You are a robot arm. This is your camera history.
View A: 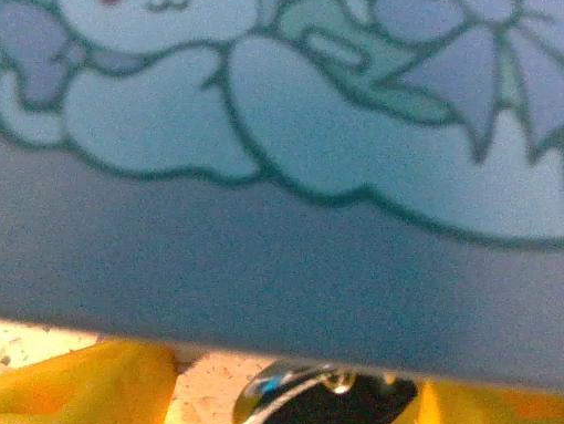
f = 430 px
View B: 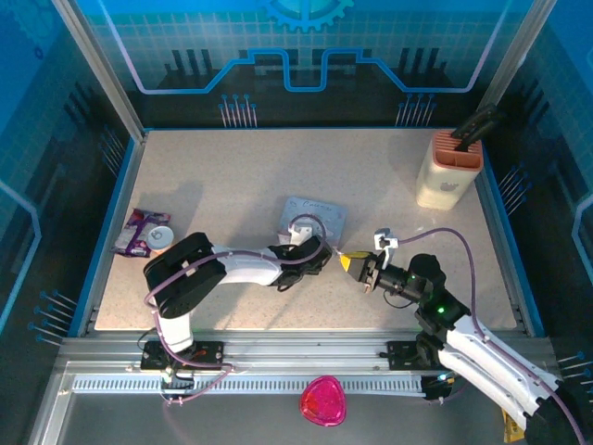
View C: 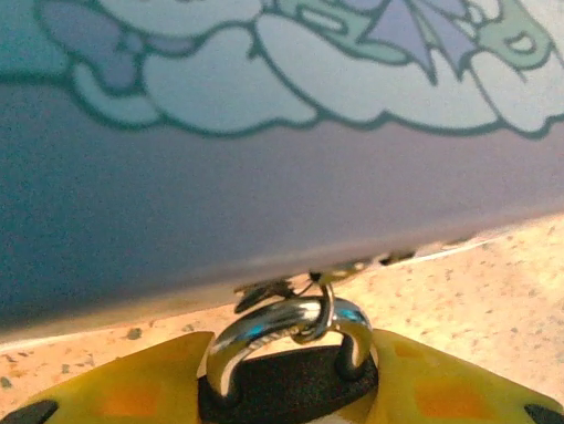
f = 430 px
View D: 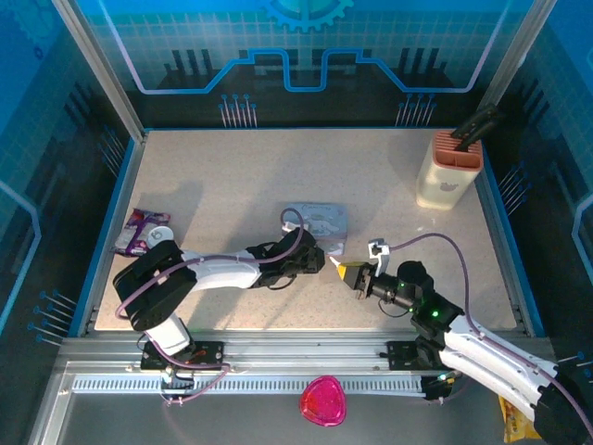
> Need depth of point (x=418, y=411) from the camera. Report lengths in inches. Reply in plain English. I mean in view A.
The distance between the lens and point (x=418, y=411) is 3.5 in.
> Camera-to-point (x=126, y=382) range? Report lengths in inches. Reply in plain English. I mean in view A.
Along the camera's viewing axis, point (x=126, y=382) is 2.9 in out.
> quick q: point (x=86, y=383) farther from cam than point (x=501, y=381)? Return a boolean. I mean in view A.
True
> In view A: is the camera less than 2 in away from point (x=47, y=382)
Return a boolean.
False
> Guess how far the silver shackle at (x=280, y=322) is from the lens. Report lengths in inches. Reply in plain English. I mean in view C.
The silver shackle at (x=280, y=322) appears at a camera distance of 2.8 in.
